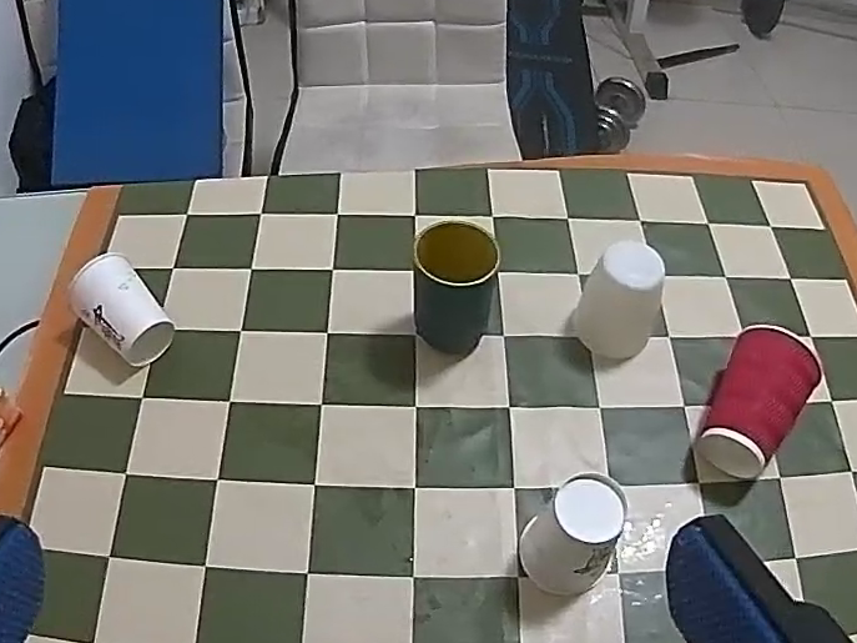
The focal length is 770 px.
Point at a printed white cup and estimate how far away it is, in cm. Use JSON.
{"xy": [570, 539], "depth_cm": 49.6}
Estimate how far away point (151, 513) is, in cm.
60.8
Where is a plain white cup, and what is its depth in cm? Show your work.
Location: (106, 291)
Edge pixels: (84, 265), (157, 356)
Apparent span = √((157 − 84)² + (356 − 265)²) = 117 px
True span ≈ 11.0 cm
Depth = focal length × true span / apparent span = 770 × 11.0 / 117 = 72.4 cm
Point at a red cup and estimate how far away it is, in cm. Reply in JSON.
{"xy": [765, 387], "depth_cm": 57.3}
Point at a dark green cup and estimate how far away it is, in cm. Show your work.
Location: (453, 252)
Edge pixels: (450, 353), (459, 221)
Apparent span = √((459 − 450)² + (353 − 221)²) = 132 px
True span ≈ 11.9 cm
Depth = focal length × true span / apparent span = 770 × 11.9 / 132 = 69.4 cm
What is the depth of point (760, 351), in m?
0.594
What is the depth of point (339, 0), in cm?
135.5
